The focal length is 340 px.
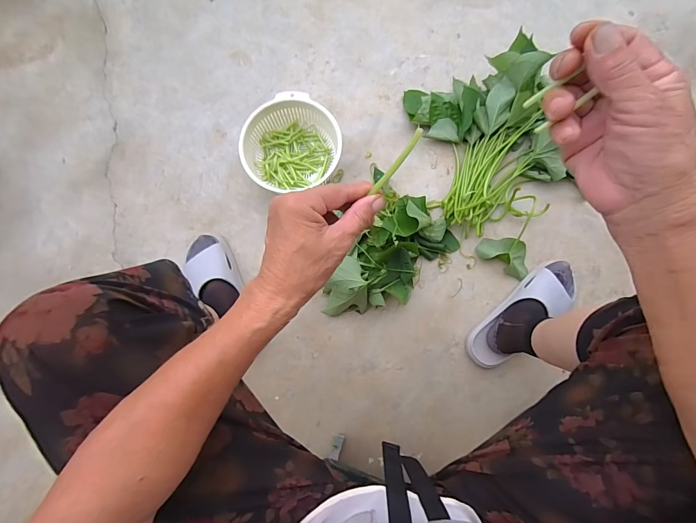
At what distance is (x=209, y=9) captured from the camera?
871 millimetres

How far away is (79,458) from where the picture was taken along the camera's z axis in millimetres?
250

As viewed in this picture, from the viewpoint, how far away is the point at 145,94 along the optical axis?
0.838 m

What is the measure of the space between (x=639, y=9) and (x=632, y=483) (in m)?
1.094

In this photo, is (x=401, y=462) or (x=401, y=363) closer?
(x=401, y=462)

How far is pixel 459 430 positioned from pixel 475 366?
0.136 m

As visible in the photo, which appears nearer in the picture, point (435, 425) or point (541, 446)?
point (541, 446)

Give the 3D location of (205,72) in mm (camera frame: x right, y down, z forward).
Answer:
(-350, -464, 843)

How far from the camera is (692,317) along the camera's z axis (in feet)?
0.768

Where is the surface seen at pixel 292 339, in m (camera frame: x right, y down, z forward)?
(-0.119, 0.166, 0.728)

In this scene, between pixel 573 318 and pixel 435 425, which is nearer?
pixel 573 318

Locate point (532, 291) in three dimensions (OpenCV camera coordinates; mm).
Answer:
(363, 59, 675)

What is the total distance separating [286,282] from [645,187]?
0.836ft

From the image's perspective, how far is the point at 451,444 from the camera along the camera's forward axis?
712 millimetres

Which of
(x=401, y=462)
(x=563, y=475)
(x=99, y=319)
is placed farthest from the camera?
(x=401, y=462)

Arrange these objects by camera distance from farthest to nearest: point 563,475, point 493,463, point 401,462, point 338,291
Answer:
1. point 338,291
2. point 401,462
3. point 493,463
4. point 563,475

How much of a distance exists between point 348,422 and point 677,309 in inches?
23.74

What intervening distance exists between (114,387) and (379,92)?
785 millimetres

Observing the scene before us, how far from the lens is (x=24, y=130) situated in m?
0.822

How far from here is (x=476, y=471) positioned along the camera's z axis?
1.299ft

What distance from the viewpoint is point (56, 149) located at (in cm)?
81.4

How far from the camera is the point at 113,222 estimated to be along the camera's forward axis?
0.785 meters

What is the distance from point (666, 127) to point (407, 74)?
2.341 feet
